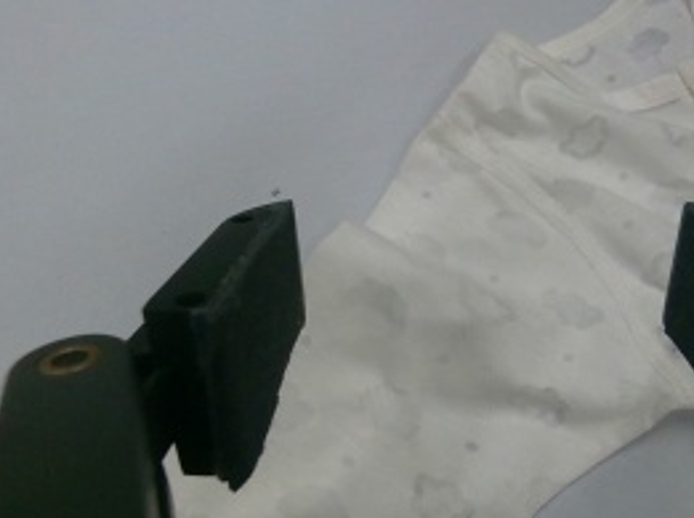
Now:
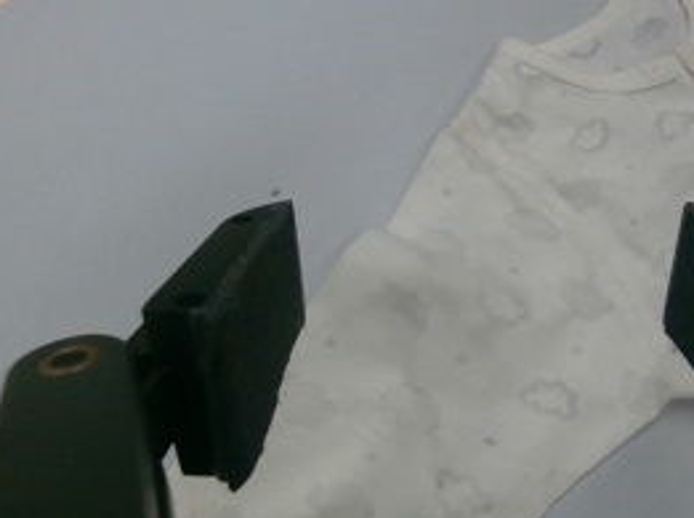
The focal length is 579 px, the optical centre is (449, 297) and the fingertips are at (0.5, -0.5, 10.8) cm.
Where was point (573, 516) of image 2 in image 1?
out of view
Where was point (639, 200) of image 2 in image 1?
[633, 212]
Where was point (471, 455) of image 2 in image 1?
[452, 460]
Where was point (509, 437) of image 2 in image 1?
[492, 442]
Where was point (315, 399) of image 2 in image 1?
[290, 400]
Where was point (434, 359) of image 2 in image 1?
[414, 360]
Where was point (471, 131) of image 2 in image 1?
[453, 129]
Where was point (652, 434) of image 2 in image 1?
[647, 445]
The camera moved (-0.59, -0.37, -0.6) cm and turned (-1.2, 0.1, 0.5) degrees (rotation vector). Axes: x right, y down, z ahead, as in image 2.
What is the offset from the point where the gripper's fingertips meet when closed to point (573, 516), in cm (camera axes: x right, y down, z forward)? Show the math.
Same point in image 1: out of view, so can't triangulate
Depth by eye ≈ 17.8 cm
Right of the camera = (x − centre x) × depth / focal length = (573 − 449) × 17.8 / 579 = 3.8 cm
Down from the camera = (y − centre y) × depth / focal length = (516 − 297) × 17.8 / 579 = 6.7 cm
From the fingertips = (right, down, depth) − fingertips = (3.8, 6.7, 17.8) − (0.5, -0.5, 10.8) = (3.3, 7.2, 7.0) cm
If I closed now, would that point be between the fingertips? no
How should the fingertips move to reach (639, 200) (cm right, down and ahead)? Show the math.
Same point in image 1: (633, 212)
Lens distortion: small
Corrected for the turn = (633, 212) rotated by (1.2, -0.1, -0.5) degrees = (632, 198)
Shift in x = 632 − 639 = -7 px, too small to triangulate
Depth by eye ≈ 22.6 cm
Right of the camera = (x − centre x) × depth / focal length = (639 − 449) × 22.6 / 579 = 7.4 cm
Down from the camera = (y − centre y) × depth / focal length = (200 − 297) × 22.6 / 579 = -3.8 cm
From the fingertips = (right, down, depth) − fingertips = (7.4, -3.8, 22.6) − (0.5, -0.5, 10.8) = (6.9, -3.3, 11.8) cm
If I closed now, would that point be between the fingertips? no
